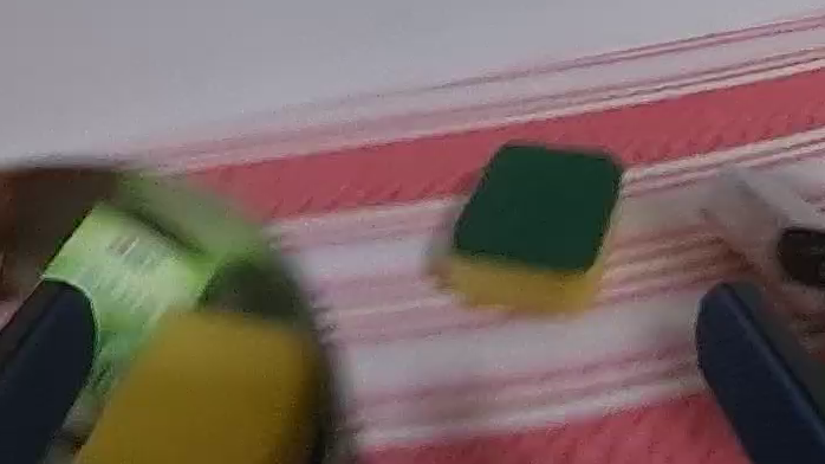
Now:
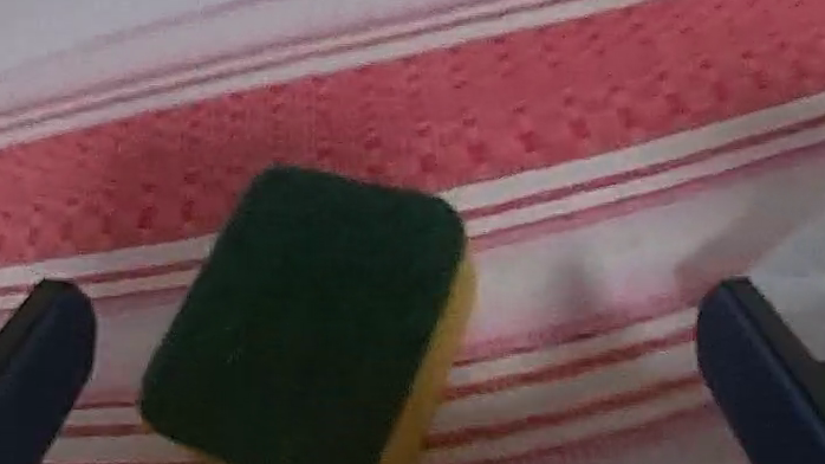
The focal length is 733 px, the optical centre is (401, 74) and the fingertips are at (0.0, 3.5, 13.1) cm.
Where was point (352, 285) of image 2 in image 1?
[562, 195]
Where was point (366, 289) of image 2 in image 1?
[569, 206]
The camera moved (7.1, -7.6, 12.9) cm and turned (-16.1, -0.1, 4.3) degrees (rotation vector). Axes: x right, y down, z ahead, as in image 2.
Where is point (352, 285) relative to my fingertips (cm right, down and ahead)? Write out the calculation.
Same point in image 1: (562, 195)
Lens distortion: small
With the camera's turn undone = (562, 195) rotated by (16.1, 0.1, -4.3) degrees = (563, -25)
Shift in y = -25 - 285 = -310 px
Pixels from centre = -25 - 74 = -99 px
Depth = (focal length * move down - pixels from centre * move ahead) / shift = (733 * (-7.6) - (-99) * 12.9) / (-310) = (-5570.8 - (-1277.1)) / (-310) = -4293.7 / (-310) = 13.9 cm
Right of the camera ~ -1.0 cm
Down from the camera ~ 4.1 cm
Offset = (right, down, depth) - fingertips = (-1.0, 4.1, 13.9) - (0.0, 3.5, 13.1) = (-1.0, 0.6, 0.8) cm
Would closing now pinch that exact spot? maybe
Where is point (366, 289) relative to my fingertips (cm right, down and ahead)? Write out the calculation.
Same point in image 1: (569, 206)
Lens distortion: small
With the camera's turn undone = (569, 206) rotated by (16.1, 0.1, -4.3) degrees = (571, -14)
Shift in y = -14 - 289 = -303 px
Pixels from centre = -14 - 74 = -88 px
Depth = (focal length * move down - pixels from centre * move ahead) / shift = (733 * (-7.6) - (-88) * 12.9) / (-303) = (-5570.8 - (-1135.2)) / (-303) = -4435.6 / (-303) = 14.6 cm
Right of the camera = (x - centre x) * depth / focal length = (366 - 401) * 14.6 / 733 = -0.7 cm
Down from the camera = (y - centre y) * depth / focal length = (289 - 74) * 14.6 / 733 = 4.3 cm
Offset = (right, down, depth) - fingertips = (-0.7, 4.3, 14.6) - (0.0, 3.5, 13.1) = (-0.7, 0.8, 1.5) cm
Would closing now pinch that exact spot? maybe
